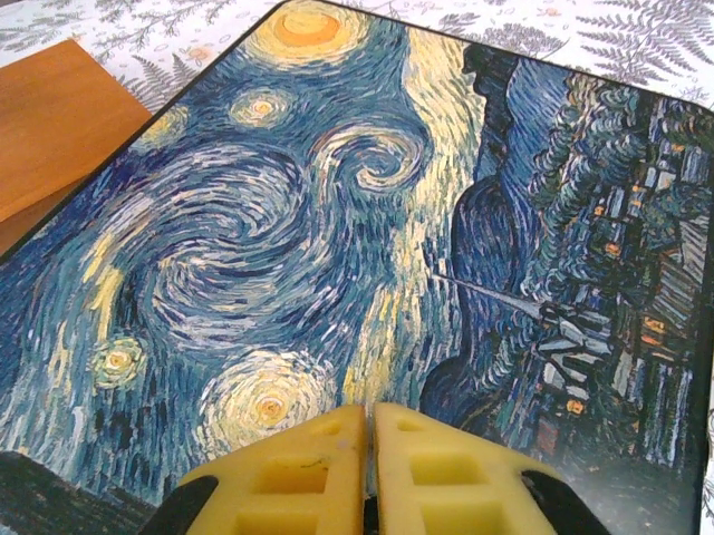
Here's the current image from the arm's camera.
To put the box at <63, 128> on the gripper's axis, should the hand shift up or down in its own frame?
up

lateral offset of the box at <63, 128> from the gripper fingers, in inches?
6.6 inches to the left

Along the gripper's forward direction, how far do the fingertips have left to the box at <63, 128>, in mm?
180 millimeters

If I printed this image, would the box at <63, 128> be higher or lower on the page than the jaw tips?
higher

